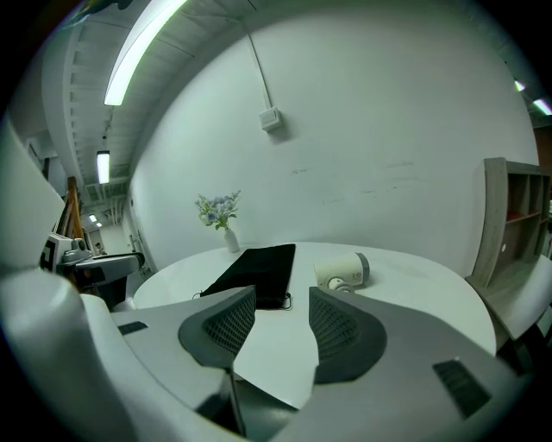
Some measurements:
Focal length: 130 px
> Point 330,260 or point 177,288: which one is nearer the camera?
point 330,260
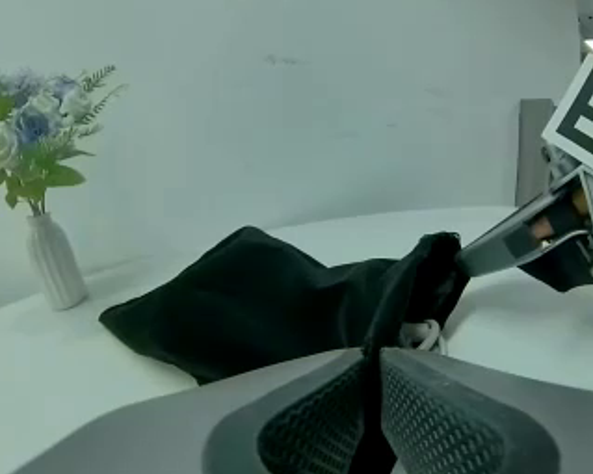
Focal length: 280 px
> Point 527,216 or point 463,118: which one is nearer the camera?
point 527,216
